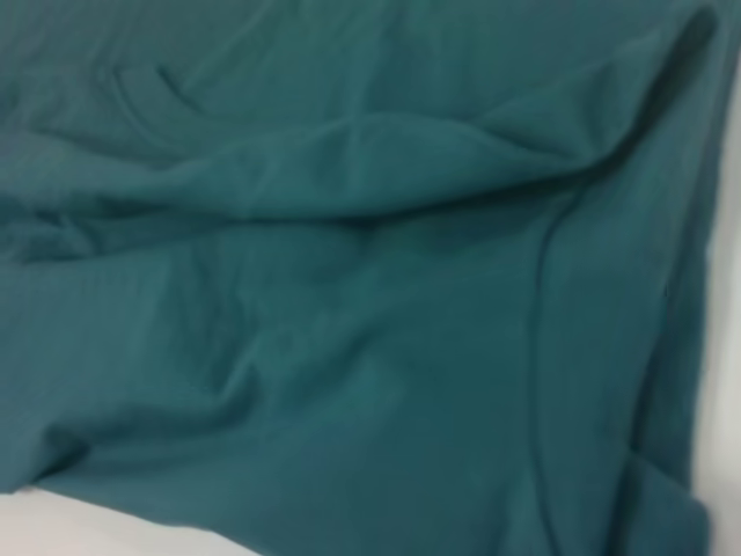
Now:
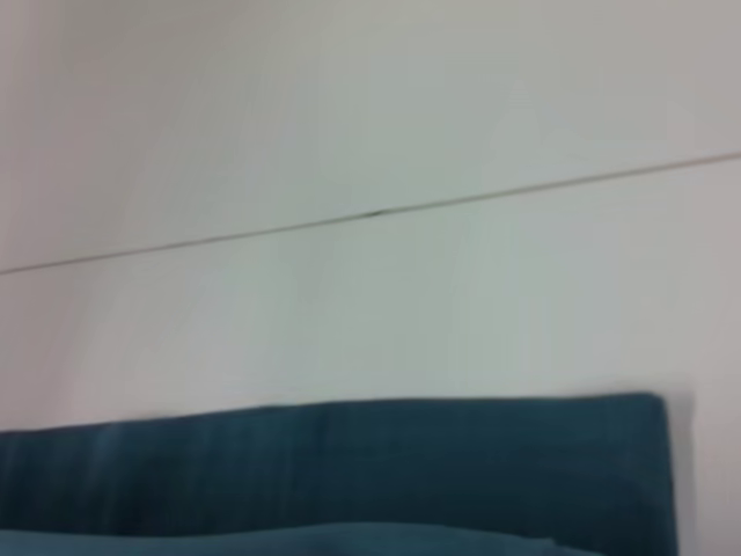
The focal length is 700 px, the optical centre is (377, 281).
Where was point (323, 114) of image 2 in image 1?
out of view
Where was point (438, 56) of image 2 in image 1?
out of view
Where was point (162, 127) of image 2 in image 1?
out of view
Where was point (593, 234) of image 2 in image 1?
out of view
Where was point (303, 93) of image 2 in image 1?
out of view
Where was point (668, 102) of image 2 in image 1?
out of view
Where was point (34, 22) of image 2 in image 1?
out of view
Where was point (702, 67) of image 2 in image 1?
out of view
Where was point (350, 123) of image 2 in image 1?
out of view
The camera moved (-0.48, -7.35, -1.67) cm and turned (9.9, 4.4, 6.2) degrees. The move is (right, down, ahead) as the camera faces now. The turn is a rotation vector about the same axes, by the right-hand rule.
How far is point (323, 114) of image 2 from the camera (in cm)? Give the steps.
Match in image 1: out of view, so can't triangulate
Depth: about 47.1 cm
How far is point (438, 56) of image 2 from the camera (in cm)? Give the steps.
Match in image 1: out of view, so can't triangulate
Depth: about 45.0 cm
